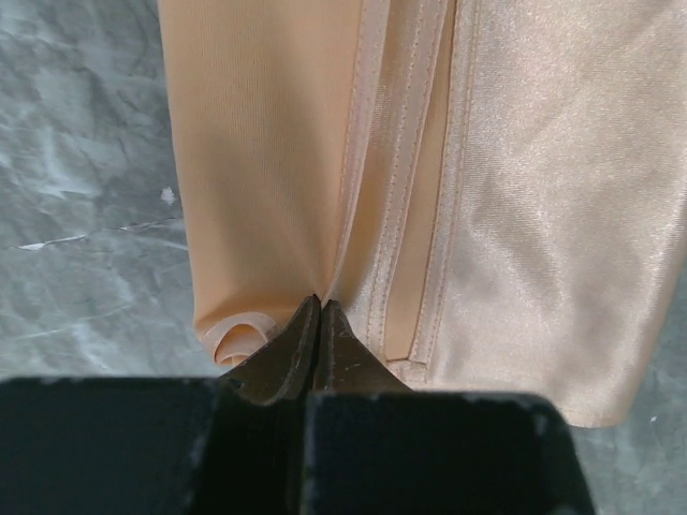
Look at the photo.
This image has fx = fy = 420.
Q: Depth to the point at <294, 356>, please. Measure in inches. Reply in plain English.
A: Close to 3.6 inches.
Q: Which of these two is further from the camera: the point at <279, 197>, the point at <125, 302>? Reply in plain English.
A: My answer is the point at <125, 302>.
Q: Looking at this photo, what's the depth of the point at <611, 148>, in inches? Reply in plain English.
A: Its depth is about 5.3 inches.
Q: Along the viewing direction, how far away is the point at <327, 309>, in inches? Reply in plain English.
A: The depth is 5.1 inches.
